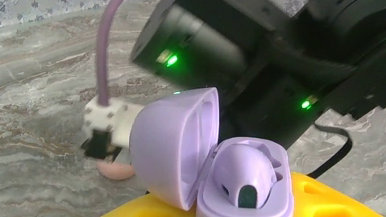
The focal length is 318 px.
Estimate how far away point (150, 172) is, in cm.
6.1
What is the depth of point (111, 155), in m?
0.22
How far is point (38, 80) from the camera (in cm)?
44.9
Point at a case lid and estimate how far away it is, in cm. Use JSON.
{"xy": [171, 143], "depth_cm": 5.9}
